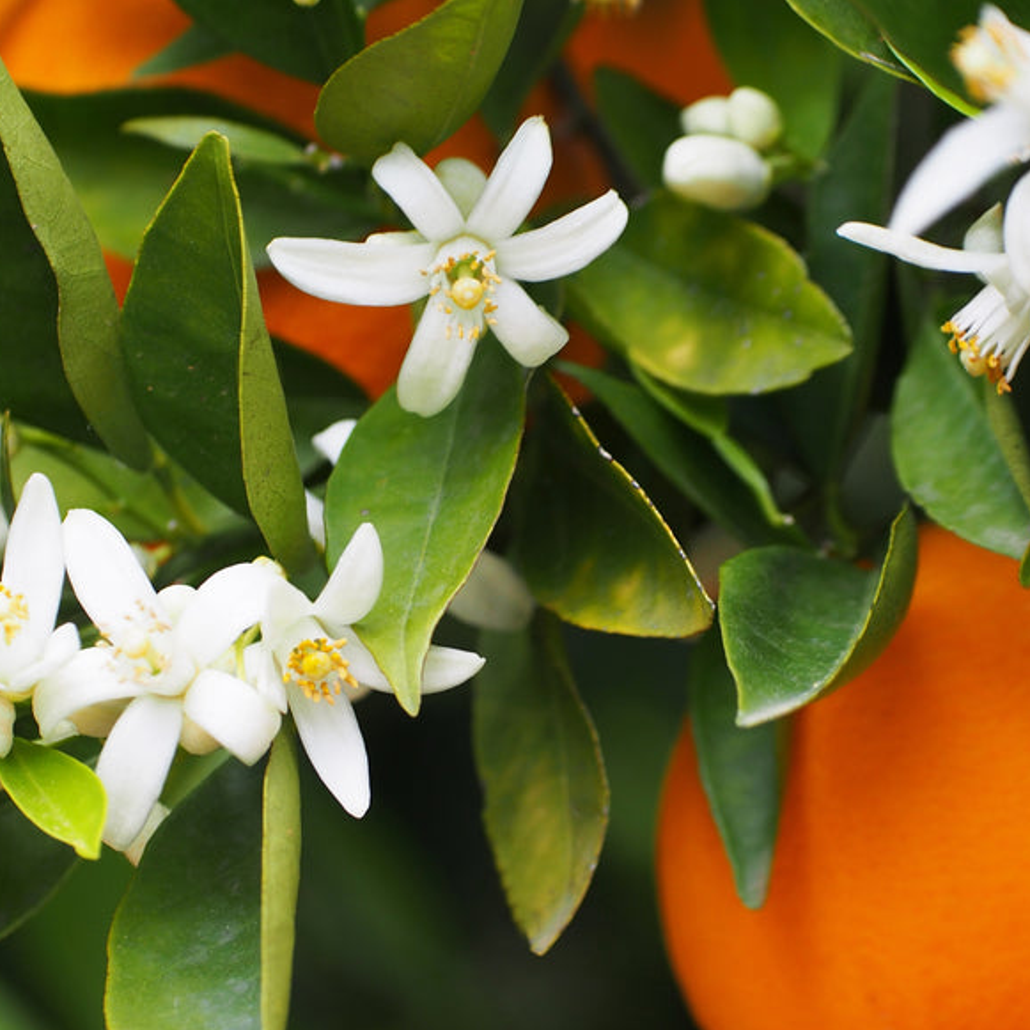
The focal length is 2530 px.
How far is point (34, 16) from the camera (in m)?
0.370
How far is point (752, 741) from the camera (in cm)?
31.5
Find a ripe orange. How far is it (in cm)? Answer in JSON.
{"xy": [991, 874], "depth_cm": 30.7}
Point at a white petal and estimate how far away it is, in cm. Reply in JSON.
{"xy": [355, 270], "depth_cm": 28.4}
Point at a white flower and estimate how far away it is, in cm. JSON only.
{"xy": [460, 261], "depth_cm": 28.8}
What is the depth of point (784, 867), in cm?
31.7
